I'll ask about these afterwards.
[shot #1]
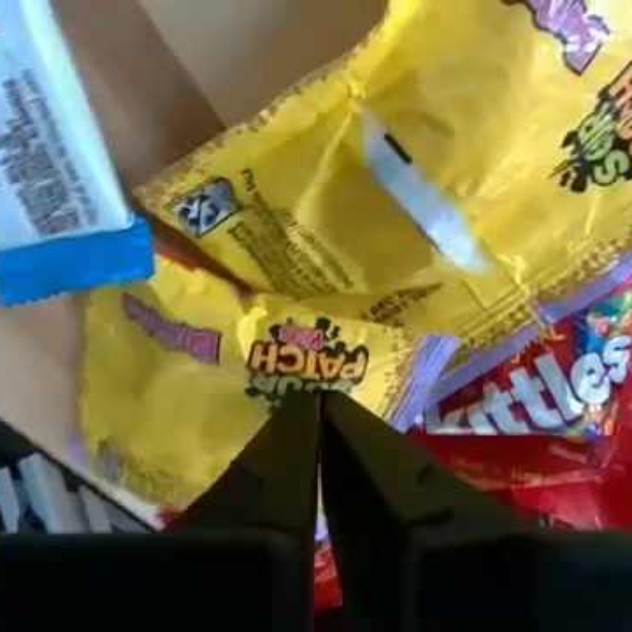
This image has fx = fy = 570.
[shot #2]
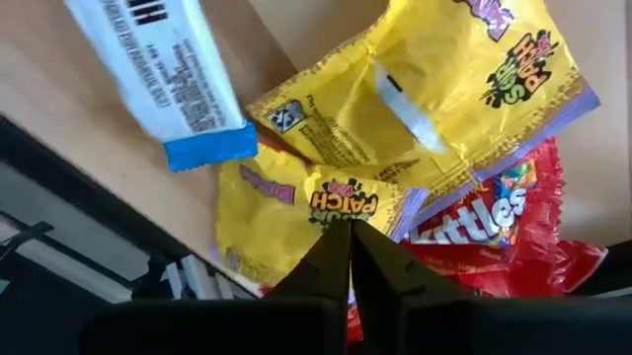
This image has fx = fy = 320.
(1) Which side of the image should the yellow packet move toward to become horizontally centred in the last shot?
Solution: left
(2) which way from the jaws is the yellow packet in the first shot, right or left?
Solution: right
